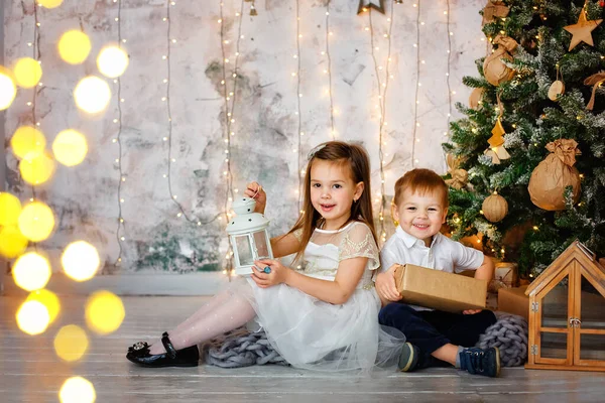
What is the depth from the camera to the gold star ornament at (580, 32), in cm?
267.8
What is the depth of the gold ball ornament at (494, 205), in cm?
290.0
